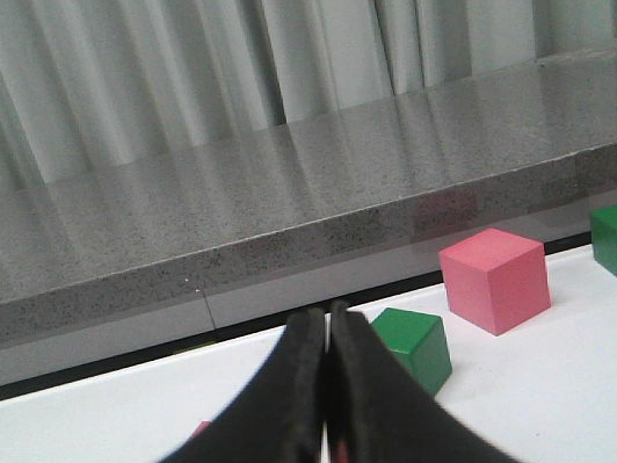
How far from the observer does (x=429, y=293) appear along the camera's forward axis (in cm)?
55.3

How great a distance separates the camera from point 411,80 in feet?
3.68

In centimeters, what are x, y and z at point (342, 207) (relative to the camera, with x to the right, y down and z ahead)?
(3.3, -2.4, 55.1)

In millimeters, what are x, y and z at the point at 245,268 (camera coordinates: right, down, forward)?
(-60, 35, 545)

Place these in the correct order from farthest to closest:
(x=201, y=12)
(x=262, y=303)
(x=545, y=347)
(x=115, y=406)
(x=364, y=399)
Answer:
(x=201, y=12) > (x=262, y=303) > (x=115, y=406) > (x=545, y=347) > (x=364, y=399)

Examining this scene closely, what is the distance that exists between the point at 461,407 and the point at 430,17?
34.62 inches

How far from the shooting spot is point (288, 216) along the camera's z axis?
567 millimetres

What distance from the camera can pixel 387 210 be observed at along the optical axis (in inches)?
20.99

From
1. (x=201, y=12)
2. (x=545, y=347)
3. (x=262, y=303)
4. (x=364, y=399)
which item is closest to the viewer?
(x=364, y=399)

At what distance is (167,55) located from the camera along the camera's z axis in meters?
1.08

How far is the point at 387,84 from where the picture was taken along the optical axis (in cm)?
113.4

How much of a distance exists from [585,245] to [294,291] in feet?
0.97

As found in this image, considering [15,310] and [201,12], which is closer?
[15,310]

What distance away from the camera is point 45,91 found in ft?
3.63

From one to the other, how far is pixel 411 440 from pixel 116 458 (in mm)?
432

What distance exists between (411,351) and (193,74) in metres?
0.86

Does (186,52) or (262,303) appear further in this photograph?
(186,52)

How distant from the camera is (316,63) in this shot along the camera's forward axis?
1140 mm

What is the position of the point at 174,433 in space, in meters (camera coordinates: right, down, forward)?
(-0.105, 0.158, 0.456)

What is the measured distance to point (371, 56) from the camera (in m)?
1.10

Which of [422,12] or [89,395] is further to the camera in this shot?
[422,12]

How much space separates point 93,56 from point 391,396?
1.12 m

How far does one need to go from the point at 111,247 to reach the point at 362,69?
676 mm
